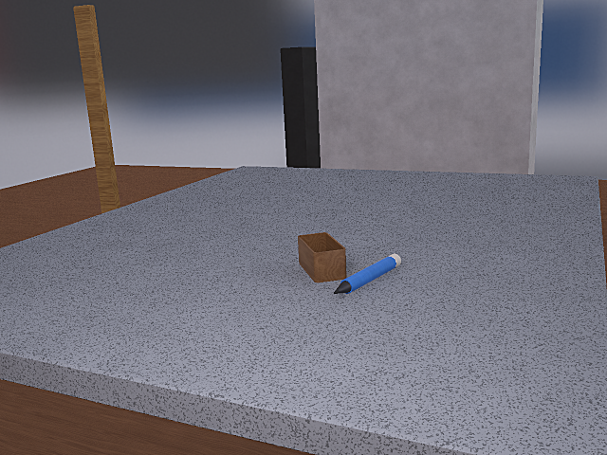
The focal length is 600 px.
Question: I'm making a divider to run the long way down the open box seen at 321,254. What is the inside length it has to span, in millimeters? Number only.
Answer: 69

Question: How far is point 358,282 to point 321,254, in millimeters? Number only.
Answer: 50

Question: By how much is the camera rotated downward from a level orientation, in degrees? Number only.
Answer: 15

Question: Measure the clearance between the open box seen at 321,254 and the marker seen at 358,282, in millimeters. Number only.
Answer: 17

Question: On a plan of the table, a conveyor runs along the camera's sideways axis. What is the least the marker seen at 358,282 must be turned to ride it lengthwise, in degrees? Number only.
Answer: 52

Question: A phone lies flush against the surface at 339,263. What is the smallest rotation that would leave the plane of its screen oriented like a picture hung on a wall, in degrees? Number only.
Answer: 0

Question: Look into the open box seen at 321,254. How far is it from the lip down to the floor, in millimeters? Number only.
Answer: 31

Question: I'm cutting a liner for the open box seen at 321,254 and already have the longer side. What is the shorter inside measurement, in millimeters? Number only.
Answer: 32

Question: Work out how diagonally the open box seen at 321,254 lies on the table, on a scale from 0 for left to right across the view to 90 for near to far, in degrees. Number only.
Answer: 75

